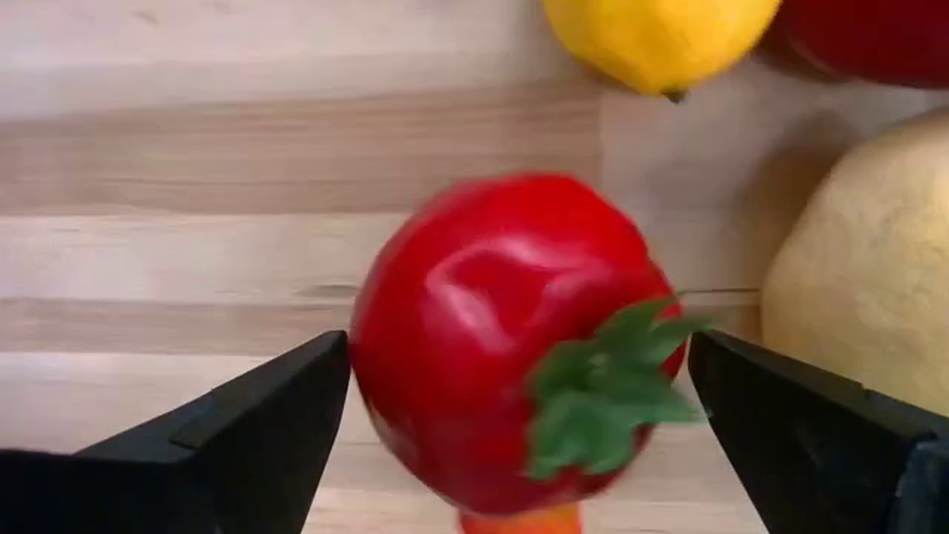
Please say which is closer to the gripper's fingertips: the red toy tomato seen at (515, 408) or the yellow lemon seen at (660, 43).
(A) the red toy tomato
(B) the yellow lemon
(A)
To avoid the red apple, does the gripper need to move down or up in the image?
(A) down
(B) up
(A)
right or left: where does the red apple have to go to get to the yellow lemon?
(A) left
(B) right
(A)
